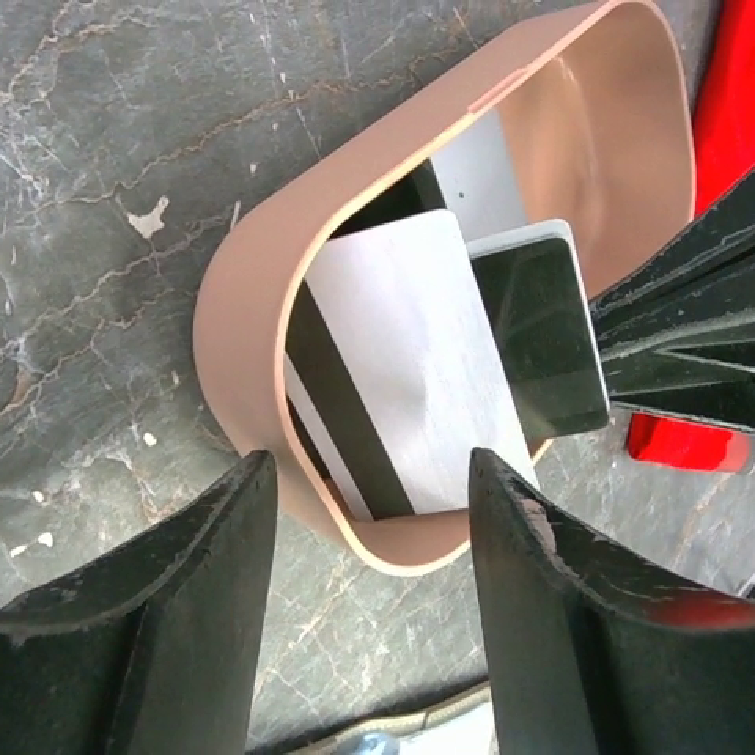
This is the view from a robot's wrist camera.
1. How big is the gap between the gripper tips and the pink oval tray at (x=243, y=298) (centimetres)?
4.5 centimetres.
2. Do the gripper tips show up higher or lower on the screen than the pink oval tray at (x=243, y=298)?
Lower.
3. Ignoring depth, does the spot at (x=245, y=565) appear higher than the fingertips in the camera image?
No.
